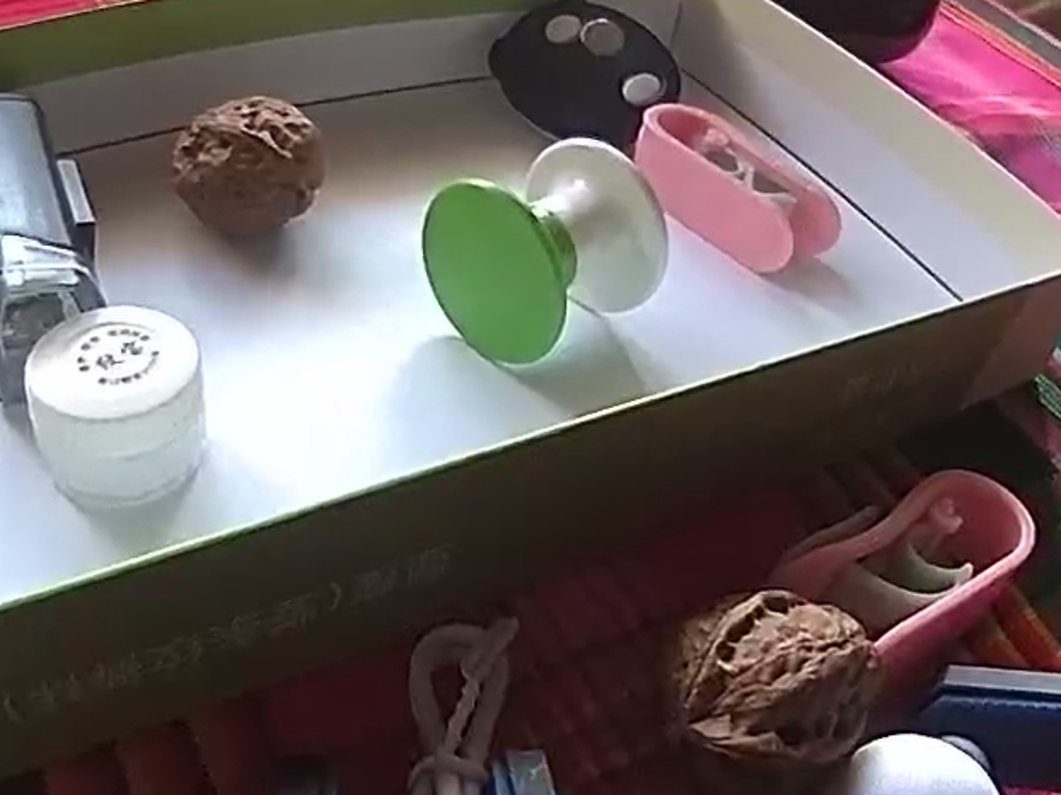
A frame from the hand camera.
How wide is the white cap at (113, 384), for grasping purposes?
1.0 inches.
Distance, the green round suction disc at (500, 268) to the brown wrinkled walnut at (244, 161)?
2.1 inches.
From where this photo was taken, how far away is the brown wrinkled walnut at (244, 161)?
7.3 inches.
The pink clip at (729, 191) is how far from the white cap at (113, 384)?
5.4 inches.
